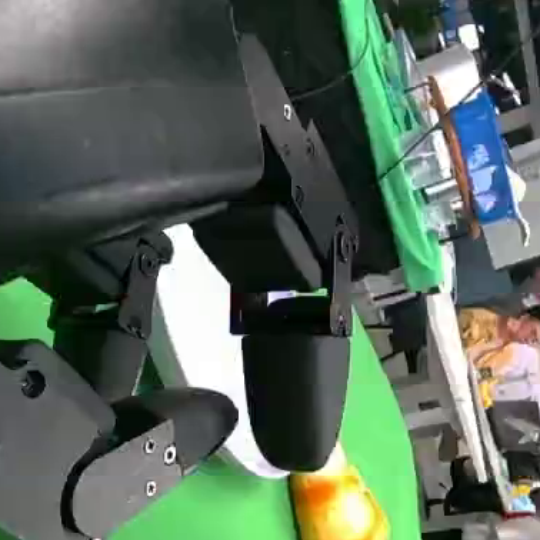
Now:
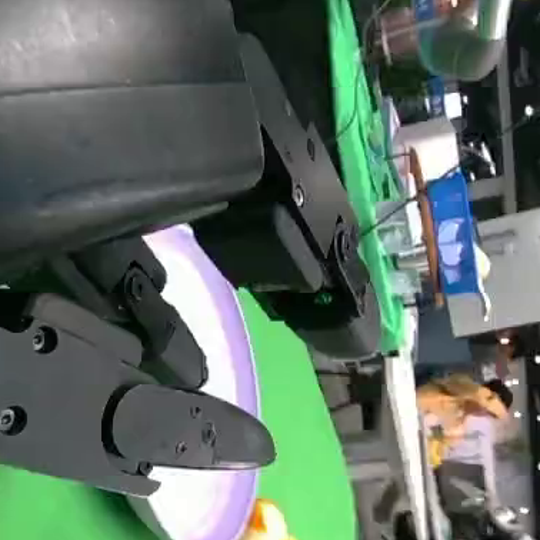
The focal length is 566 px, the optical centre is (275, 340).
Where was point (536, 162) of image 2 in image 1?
out of view
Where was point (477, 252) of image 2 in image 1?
[511, 175]
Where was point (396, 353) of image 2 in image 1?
[437, 290]
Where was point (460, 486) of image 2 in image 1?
[515, 424]
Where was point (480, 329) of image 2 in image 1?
[521, 257]
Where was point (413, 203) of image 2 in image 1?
[438, 132]
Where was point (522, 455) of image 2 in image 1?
out of view
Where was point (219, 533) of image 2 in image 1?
hidden
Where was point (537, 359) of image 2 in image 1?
out of view
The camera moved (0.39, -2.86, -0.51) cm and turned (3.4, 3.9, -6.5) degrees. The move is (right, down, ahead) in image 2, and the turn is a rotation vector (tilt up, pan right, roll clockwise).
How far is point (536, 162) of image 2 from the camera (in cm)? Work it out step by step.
In image 1: out of view, so can't triangulate
Estimated depth ≈ 603.8 cm
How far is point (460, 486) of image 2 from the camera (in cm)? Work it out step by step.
In image 1: (515, 424)
Lens distortion: small
Corrected for the turn = (515, 424) rotated by (-3.4, -3.9, 6.5) degrees = (461, 480)
Shift in y = 480 - 486 = -6 px, too small to triangulate
Estimated depth ≈ 259.6 cm
